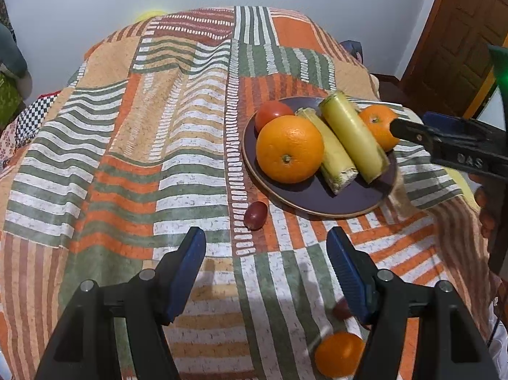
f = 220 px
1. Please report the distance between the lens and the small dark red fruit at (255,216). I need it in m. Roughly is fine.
0.20 m.
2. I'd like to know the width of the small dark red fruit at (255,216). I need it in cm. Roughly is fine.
2 cm.
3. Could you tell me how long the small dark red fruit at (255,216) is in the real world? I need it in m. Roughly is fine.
0.03 m.
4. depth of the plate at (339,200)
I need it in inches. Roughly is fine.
9 in.
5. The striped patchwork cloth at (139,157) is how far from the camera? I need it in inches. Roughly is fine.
9 in.
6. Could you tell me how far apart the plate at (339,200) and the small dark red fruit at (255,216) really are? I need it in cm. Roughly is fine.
9 cm.
